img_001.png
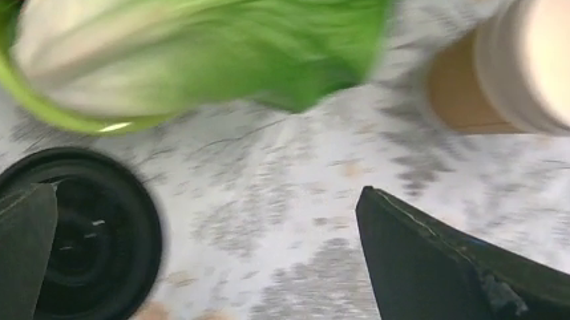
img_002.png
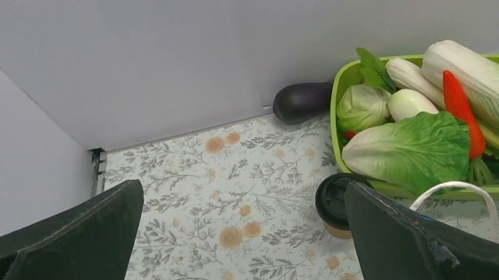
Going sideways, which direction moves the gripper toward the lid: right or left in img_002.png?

right

